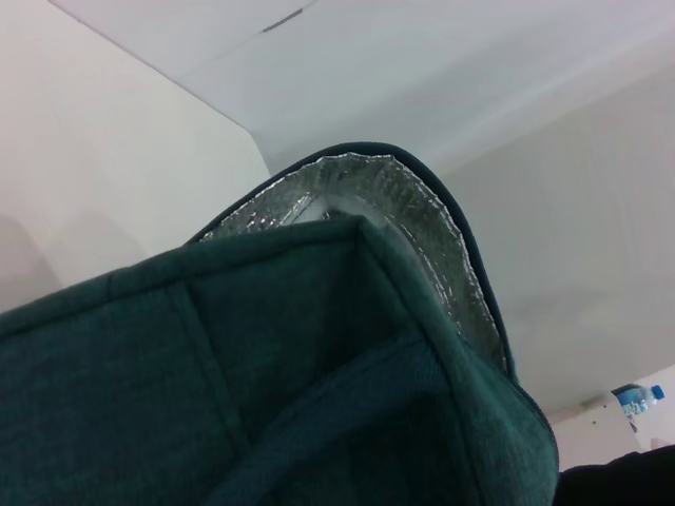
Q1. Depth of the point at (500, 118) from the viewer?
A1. From the lens, the point at (500, 118) is about 1343 millimeters away.

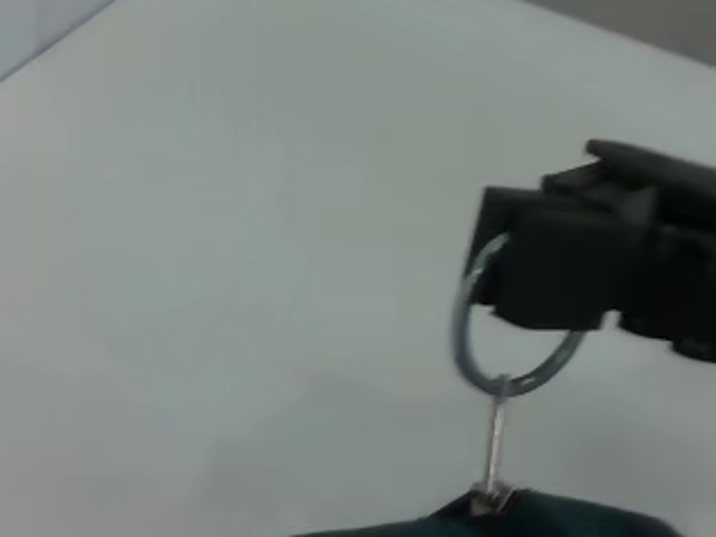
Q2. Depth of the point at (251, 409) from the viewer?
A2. From the lens, the point at (251, 409) is about 504 millimeters away.

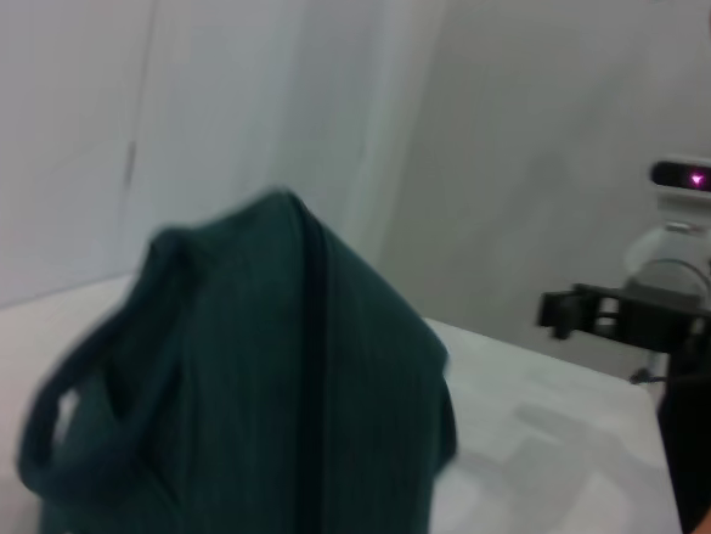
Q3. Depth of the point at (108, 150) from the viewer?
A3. From the lens, the point at (108, 150) is about 707 millimeters away.

